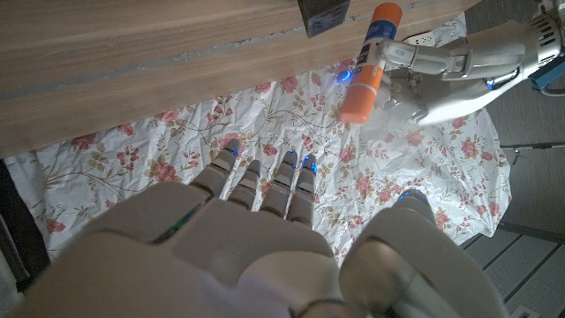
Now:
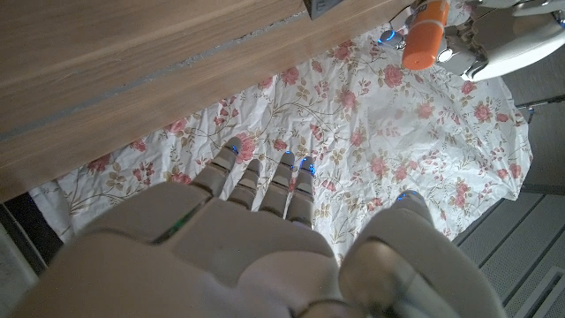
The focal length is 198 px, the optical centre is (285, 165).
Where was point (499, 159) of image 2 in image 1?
[480, 195]
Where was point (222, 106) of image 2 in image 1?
[217, 103]
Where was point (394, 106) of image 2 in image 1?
[386, 129]
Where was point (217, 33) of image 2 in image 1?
[215, 34]
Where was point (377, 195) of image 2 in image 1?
[359, 213]
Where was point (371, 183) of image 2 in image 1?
[354, 200]
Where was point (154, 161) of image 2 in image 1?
[140, 147]
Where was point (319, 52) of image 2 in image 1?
[320, 66]
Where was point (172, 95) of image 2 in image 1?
[165, 86]
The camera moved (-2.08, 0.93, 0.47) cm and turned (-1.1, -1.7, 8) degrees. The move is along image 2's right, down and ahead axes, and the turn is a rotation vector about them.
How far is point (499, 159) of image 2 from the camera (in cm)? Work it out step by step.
Same point in image 1: (480, 195)
Lens distortion: small
Corrected for the turn = (480, 195) rotated by (1.1, 1.7, -8) degrees = (494, 163)
Shift in x = 494 - 499 = -5 px, too small to triangulate
Estimated depth ≈ 84.0 cm
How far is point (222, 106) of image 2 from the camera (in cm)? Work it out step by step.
Same point in image 1: (217, 103)
Lens distortion: small
Corrected for the turn = (217, 103) rotated by (1.1, 1.7, -8) degrees = (215, 109)
Shift in x = 215 - 222 = -7 px, too small to triangulate
Estimated depth ≈ 58.2 cm
